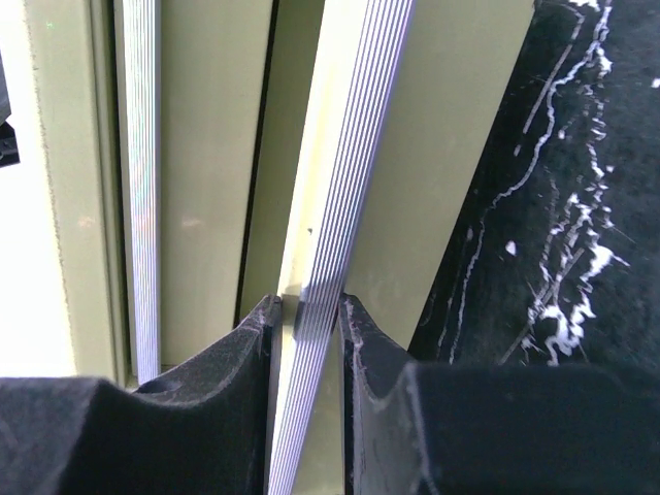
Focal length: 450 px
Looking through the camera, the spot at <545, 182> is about 0.139 m away.
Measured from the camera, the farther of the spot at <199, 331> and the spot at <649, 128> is the spot at <199, 331>.
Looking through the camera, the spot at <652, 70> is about 0.106 m away.
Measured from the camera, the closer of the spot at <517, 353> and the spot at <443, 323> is the spot at <517, 353>.
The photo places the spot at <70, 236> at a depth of 0.207 m.
